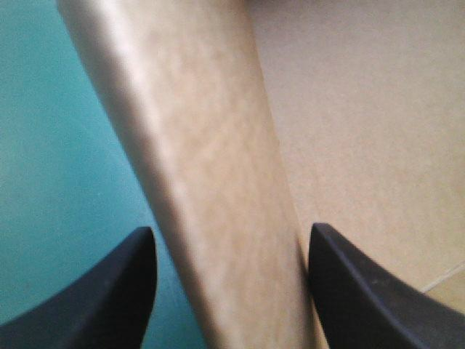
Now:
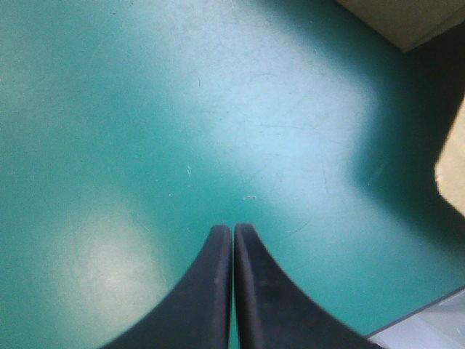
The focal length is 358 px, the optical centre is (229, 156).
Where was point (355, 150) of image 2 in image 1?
out of view
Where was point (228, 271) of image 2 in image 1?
on the gripper
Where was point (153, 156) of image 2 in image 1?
out of view
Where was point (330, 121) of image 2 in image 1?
out of view
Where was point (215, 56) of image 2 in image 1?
out of view
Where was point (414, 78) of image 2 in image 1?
out of view
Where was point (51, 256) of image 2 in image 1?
out of view
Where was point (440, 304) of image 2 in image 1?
out of view
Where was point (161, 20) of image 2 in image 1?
out of view
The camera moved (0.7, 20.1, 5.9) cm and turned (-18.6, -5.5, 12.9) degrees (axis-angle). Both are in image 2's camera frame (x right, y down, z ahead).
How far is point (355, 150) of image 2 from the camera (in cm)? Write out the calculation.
Same point in image 1: out of view, so can't triangulate
Depth ≈ 27.7 cm
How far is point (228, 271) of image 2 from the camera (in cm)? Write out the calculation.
Same point in image 1: it moves with the camera, so can't triangulate
Depth ≈ 9.2 cm
